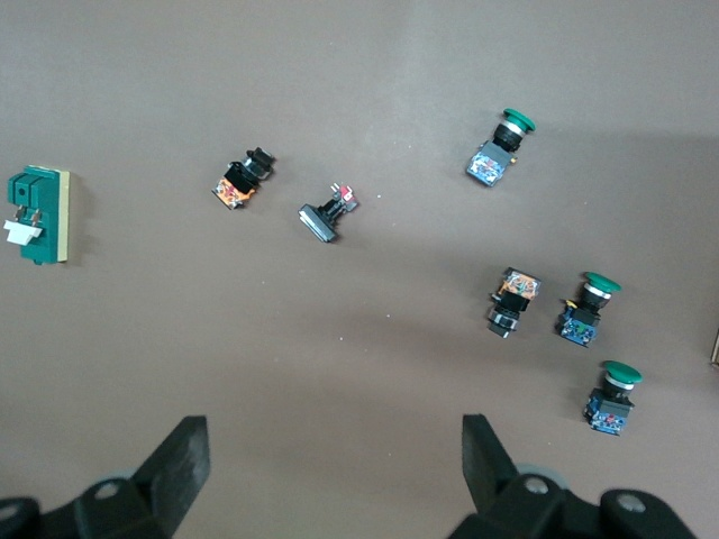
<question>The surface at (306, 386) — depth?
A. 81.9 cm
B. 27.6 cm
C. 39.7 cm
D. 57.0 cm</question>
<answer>D. 57.0 cm</answer>
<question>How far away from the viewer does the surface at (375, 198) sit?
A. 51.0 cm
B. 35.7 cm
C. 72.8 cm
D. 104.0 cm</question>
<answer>A. 51.0 cm</answer>
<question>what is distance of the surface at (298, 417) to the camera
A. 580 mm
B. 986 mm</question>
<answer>A. 580 mm</answer>
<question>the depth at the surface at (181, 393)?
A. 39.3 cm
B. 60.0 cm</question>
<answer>B. 60.0 cm</answer>
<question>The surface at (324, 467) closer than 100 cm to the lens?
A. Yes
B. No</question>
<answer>A. Yes</answer>
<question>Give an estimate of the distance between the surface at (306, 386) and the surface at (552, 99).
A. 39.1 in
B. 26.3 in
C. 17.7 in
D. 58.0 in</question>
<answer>C. 17.7 in</answer>
